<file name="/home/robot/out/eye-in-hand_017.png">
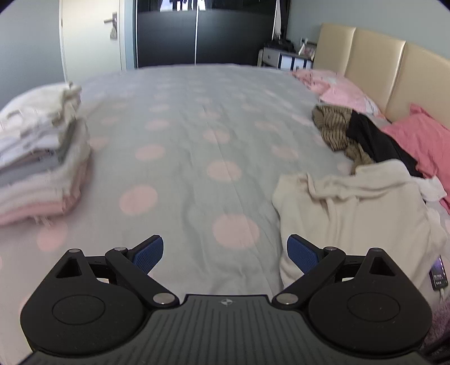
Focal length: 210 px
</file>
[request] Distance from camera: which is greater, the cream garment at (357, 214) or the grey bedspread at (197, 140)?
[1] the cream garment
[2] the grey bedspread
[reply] 2
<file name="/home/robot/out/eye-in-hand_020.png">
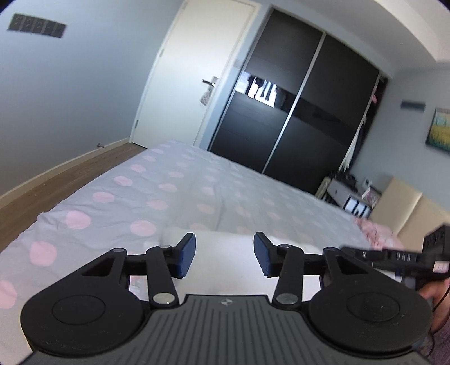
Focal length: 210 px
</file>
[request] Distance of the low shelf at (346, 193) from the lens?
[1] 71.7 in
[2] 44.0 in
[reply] 1
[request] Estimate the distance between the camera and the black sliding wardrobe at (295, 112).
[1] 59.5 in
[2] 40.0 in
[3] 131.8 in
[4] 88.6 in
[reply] 4
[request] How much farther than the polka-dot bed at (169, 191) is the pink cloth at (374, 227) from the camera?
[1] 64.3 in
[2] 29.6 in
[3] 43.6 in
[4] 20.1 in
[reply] 4
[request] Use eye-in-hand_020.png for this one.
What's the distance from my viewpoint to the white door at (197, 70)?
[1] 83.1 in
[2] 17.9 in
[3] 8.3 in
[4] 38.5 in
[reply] 1
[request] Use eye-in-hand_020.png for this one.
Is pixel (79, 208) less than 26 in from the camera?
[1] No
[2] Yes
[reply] 2
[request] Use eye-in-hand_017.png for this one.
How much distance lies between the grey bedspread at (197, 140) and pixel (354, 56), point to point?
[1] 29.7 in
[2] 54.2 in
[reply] 2
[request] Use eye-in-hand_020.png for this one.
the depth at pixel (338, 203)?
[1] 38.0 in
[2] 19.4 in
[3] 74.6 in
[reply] 3
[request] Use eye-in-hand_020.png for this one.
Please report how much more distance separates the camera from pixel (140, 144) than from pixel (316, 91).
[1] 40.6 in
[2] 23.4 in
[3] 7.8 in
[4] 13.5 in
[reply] 4
